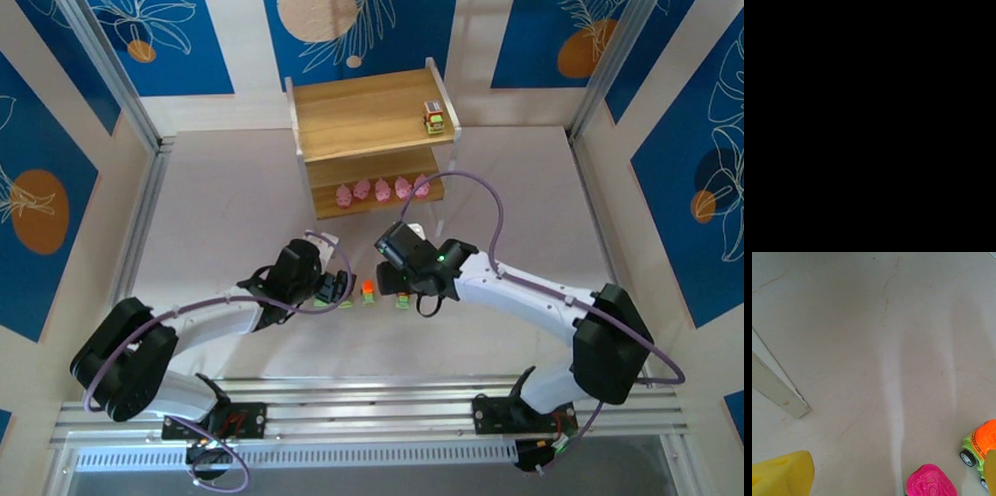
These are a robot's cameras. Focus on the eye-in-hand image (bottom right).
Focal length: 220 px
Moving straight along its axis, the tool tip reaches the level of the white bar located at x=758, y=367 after 1.8 centimetres.
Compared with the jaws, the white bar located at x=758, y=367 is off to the left.
